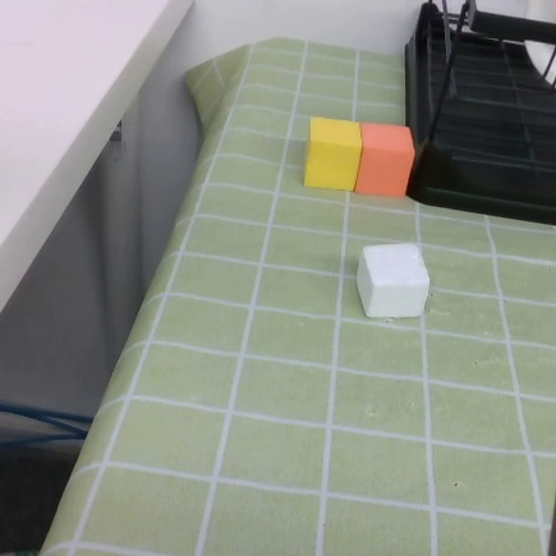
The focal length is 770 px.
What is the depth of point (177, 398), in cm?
36.5
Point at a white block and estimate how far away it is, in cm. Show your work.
Location: (393, 275)
Edge pixels: (393, 244), (393, 317)
Apparent span = 317 - 244 = 73 px
Physical span ≈ 4.2 cm
Depth = focal length × physical span / apparent span = 770 × 4.2 / 73 = 44.3 cm
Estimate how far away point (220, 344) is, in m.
0.397
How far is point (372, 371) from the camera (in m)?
0.396
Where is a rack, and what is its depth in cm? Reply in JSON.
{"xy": [513, 143], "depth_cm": 57.5}
